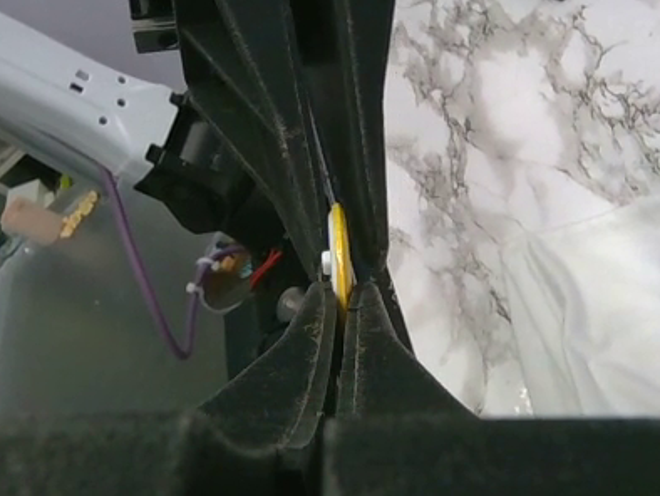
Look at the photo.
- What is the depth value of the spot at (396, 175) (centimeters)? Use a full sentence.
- The spot at (396, 175) is at a depth of 52.7 centimeters.
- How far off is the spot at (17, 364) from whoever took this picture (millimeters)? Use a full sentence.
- From the lens, the spot at (17, 364) is about 799 millimeters away.
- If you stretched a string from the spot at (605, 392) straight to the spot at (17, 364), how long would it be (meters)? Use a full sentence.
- The straight-line distance between the spot at (605, 392) and the spot at (17, 364) is 0.686 meters.
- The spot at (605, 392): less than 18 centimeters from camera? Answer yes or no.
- No.
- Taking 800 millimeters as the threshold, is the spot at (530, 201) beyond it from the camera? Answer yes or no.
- No.
